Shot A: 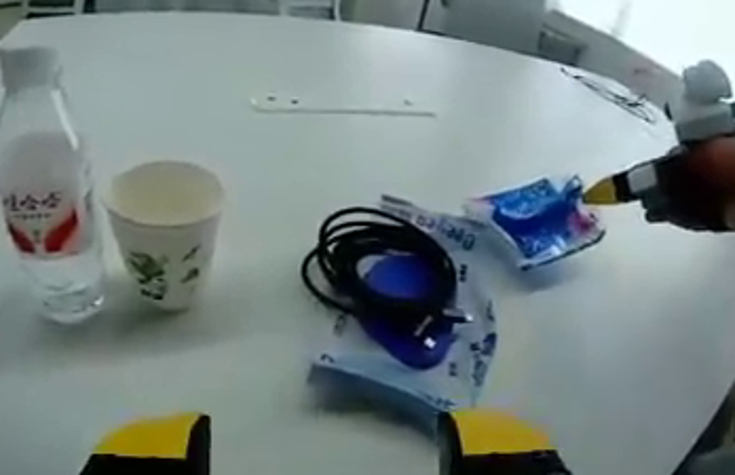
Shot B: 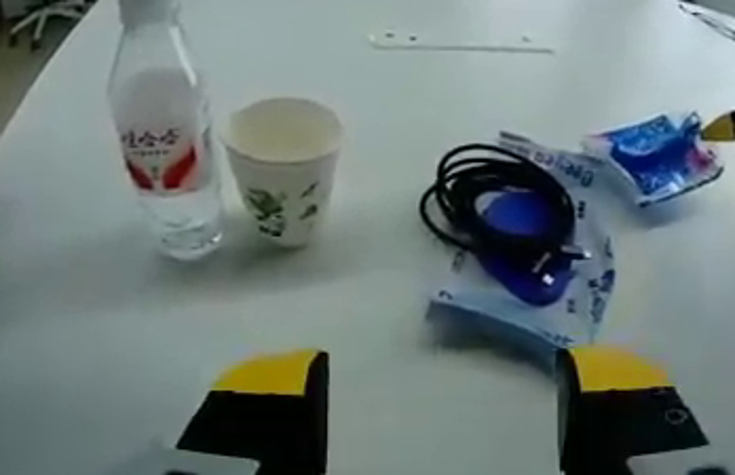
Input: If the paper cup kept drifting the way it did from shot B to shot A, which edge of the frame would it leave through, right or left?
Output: Left
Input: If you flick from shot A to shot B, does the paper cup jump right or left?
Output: Right
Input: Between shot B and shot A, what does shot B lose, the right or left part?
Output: Right
